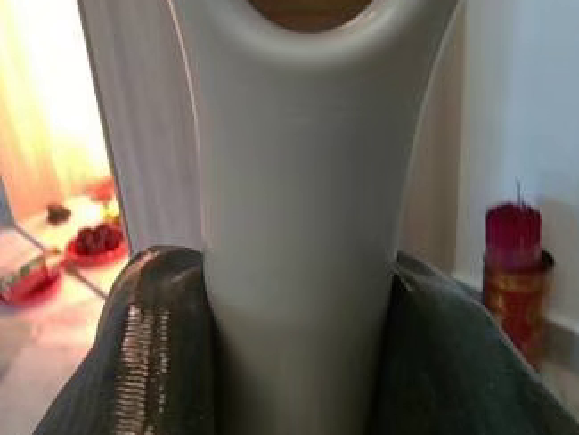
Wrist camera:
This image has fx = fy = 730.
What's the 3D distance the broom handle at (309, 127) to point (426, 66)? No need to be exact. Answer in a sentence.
The distance is about 12 mm.
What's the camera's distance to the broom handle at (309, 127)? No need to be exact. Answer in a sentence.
The camera is 65 mm from the broom handle at (309, 127).
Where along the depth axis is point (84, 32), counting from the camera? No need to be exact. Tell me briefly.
Depth: 1088 mm.
